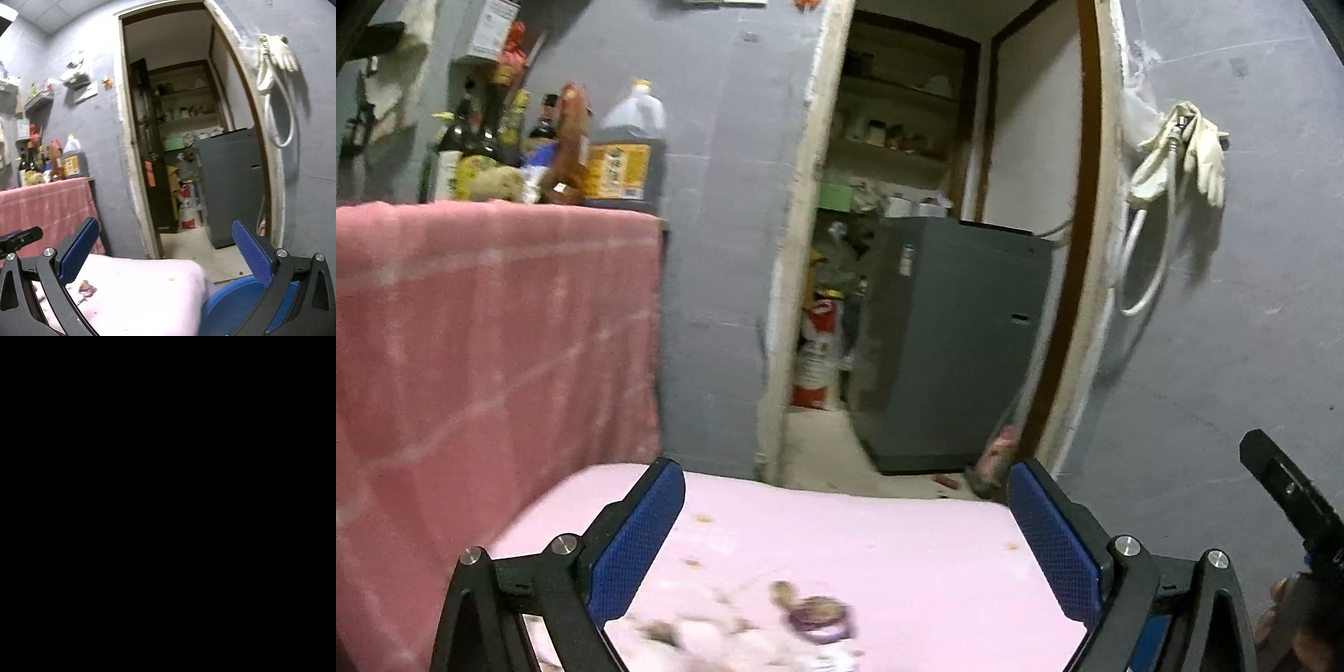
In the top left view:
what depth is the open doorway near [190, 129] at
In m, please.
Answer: 1.975m
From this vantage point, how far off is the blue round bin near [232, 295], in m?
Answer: 0.269m
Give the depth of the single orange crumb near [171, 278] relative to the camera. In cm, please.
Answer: 25.9cm
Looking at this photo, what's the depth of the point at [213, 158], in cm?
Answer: 105.1cm
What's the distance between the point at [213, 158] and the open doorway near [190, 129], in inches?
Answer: 40.1in
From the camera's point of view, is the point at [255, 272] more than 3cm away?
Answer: yes
